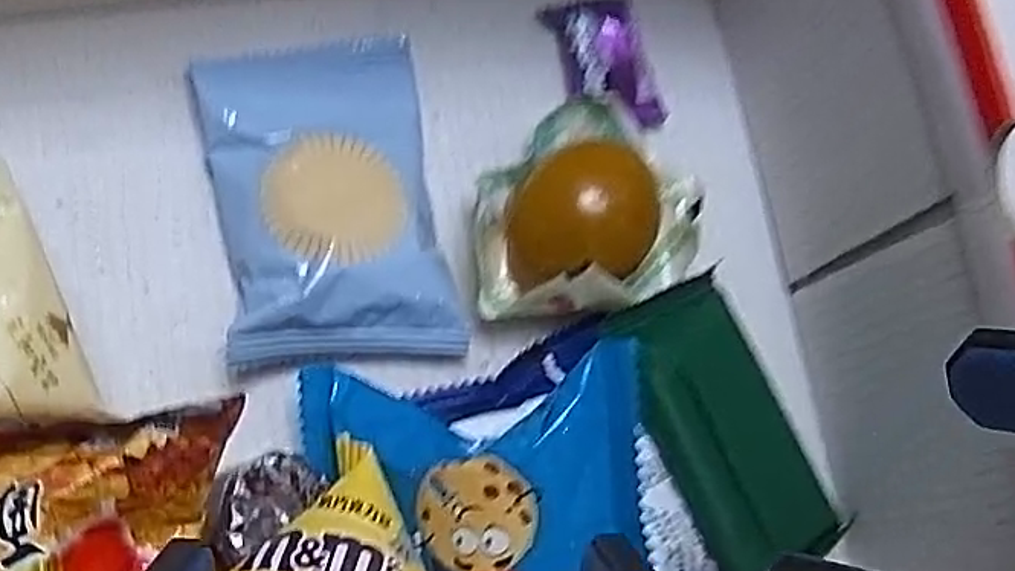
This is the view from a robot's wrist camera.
Is it true or false that the purple candy at pixel column 592, row 29 lies on the side of the light blue packet at pixel column 313, row 132 opposite the right?
False.
Which way, left or right, should the light blue packet at pixel column 313, row 132 be pushed, as seen from the camera, to bring it to the middle of the picture?
Right.
